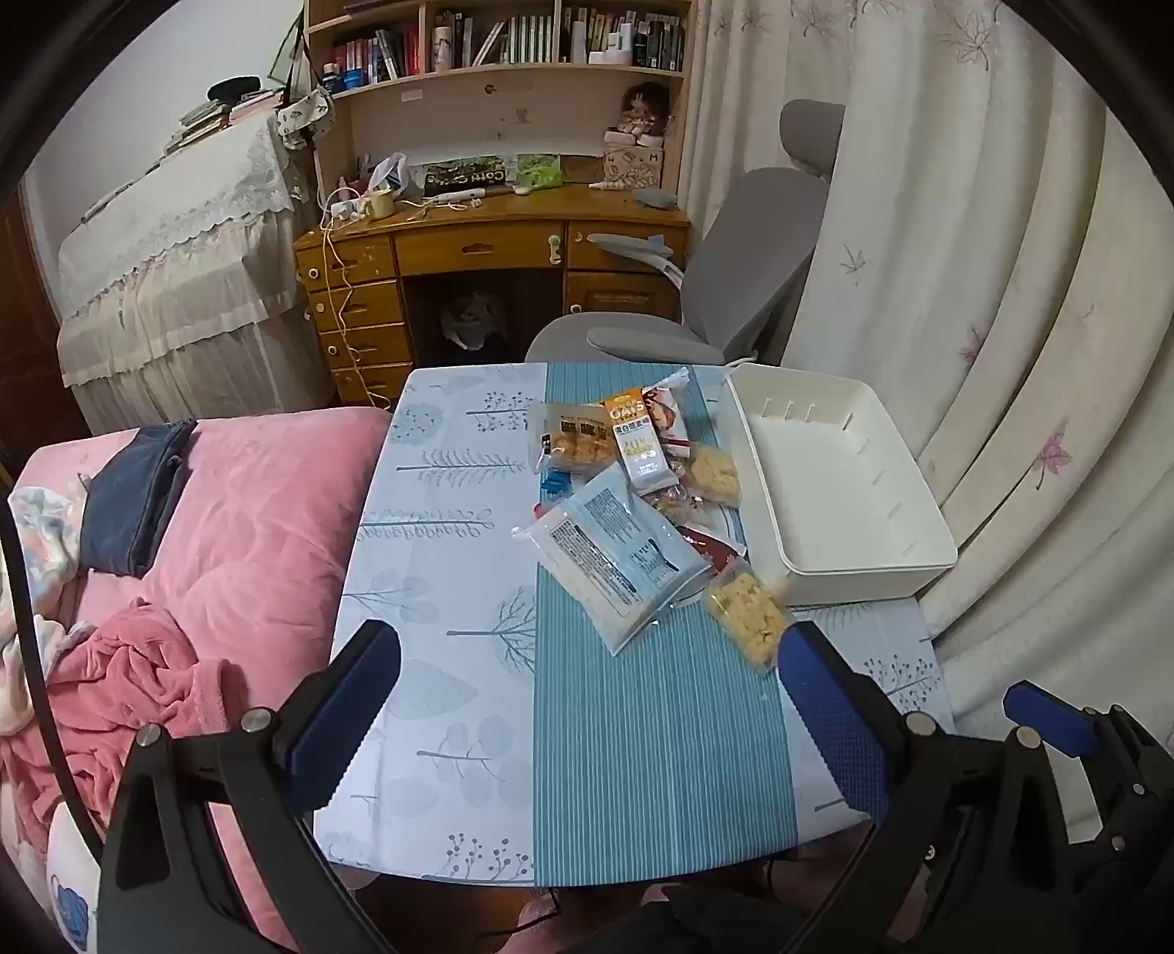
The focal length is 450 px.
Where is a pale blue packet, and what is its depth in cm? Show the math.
Location: (601, 541)
Edges: (569, 497), (661, 609)
Size in the image = √((661 − 569)² + (609 − 497)²) = 145 px
Real size ≈ 13.9 cm
Distance from the camera = focal length × real size ÷ size in the image = 450 × 13.9 ÷ 145 = 43.1 cm
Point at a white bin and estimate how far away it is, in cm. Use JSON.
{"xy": [841, 518], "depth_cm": 50.8}
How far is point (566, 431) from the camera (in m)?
0.484
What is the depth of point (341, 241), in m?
1.002
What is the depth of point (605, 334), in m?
0.691
